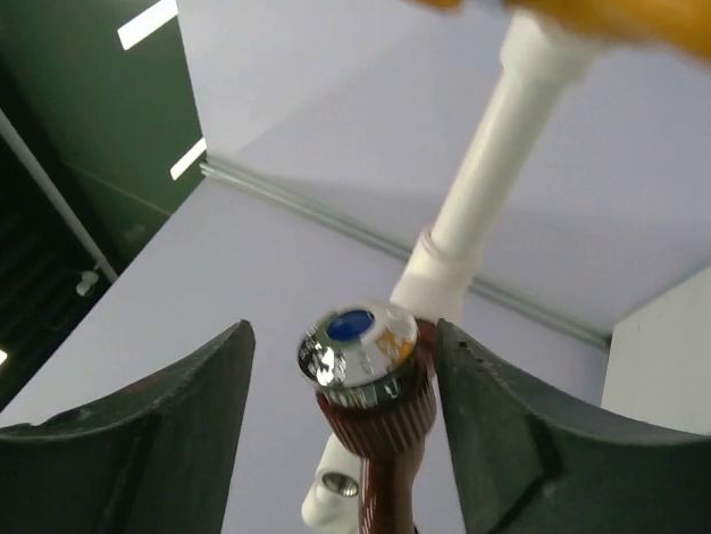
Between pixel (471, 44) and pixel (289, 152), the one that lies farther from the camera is pixel (289, 152).
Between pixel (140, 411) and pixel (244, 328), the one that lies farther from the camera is pixel (244, 328).
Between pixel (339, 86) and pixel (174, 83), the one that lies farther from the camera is pixel (174, 83).
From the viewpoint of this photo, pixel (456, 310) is 0.223 meters away.
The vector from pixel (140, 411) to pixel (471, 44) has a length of 0.615 meters.
